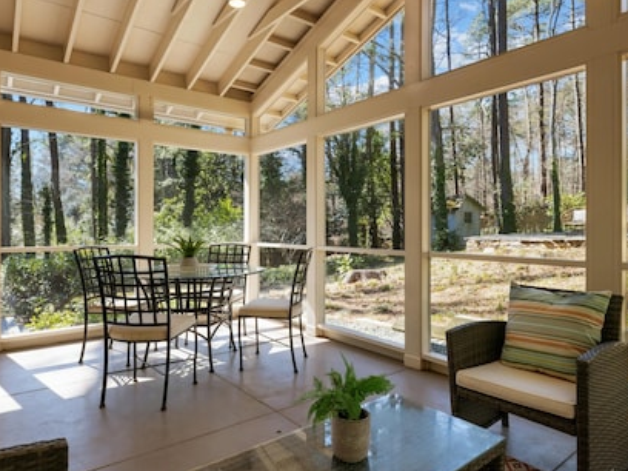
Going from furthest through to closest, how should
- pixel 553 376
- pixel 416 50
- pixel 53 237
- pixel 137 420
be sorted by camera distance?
1. pixel 53 237
2. pixel 416 50
3. pixel 137 420
4. pixel 553 376

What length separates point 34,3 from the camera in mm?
4195

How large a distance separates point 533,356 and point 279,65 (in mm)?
4754

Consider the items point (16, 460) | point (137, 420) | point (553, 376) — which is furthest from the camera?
point (137, 420)

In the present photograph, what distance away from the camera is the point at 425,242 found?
13.1 ft

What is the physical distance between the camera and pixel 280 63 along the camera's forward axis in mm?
5742

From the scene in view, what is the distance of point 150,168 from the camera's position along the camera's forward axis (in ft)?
17.5

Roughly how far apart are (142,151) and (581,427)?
5.04 meters

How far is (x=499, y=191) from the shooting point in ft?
11.5

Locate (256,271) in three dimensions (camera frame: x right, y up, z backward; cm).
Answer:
(-56, -34, -416)

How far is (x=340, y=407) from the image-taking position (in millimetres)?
1587

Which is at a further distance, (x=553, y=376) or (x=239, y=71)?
(x=239, y=71)

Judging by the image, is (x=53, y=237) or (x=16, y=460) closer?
(x=16, y=460)

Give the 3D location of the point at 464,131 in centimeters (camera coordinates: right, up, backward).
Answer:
(131, 91, -377)

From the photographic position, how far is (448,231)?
3869 millimetres

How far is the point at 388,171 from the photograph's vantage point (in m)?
4.40

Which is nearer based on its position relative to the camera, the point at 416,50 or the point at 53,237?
the point at 416,50

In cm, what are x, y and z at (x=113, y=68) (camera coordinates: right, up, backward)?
(-235, 196, -495)

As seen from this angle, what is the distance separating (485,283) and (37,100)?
4.90m

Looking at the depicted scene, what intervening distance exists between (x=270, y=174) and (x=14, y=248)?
10.3 ft

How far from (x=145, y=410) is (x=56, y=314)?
243 cm

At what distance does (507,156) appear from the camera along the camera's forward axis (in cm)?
348

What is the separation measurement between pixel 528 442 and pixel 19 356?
451cm
